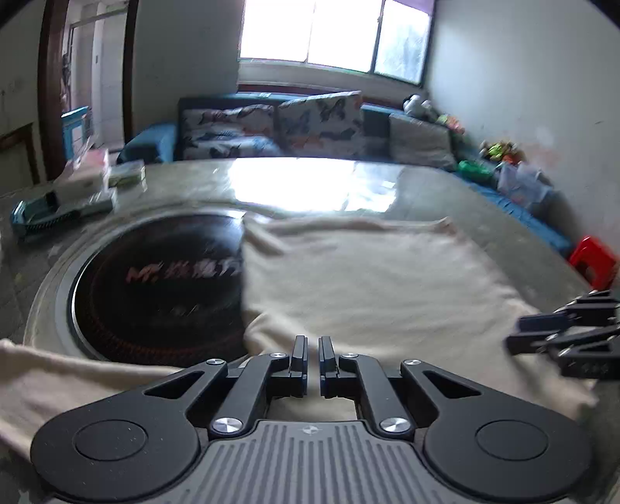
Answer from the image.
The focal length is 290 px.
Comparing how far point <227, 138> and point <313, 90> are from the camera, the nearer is point <227, 138>.
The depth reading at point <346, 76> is 7.3 ft.
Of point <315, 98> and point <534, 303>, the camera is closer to point <534, 303>.
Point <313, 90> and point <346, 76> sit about 1.6 ft from each other.
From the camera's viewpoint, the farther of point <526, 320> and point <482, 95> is point <482, 95>.
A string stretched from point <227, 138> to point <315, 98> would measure 2.1 ft.
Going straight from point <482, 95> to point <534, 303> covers 8.4 ft.
